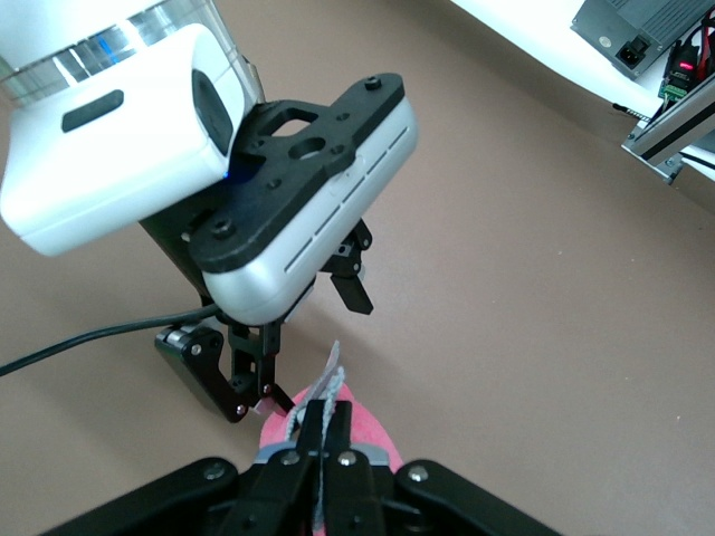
Question: Is the spot at pixel x=554, y=47 or the spot at pixel x=572, y=404 the nearer one? Return JSON.
Answer: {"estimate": "spot at pixel x=572, y=404"}

Question: Is the spot at pixel x=217, y=374 or the spot at pixel x=85, y=279 the nearer one? Return JSON.
Answer: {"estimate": "spot at pixel x=217, y=374"}

Question: Is the spot at pixel x=72, y=218 or the spot at pixel x=666, y=332 the nearer one? Return JSON.
Answer: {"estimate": "spot at pixel x=72, y=218"}

Question: Please tell me the depth of the spot at pixel x=511, y=396 as seen from the camera. Give it in mm. Return JSON.
Answer: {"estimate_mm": 478}

Question: How far do you reckon the spot at pixel x=511, y=396 is from the spot at pixel x=85, y=279? Give it in mm. Return JSON.
Answer: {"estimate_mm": 500}

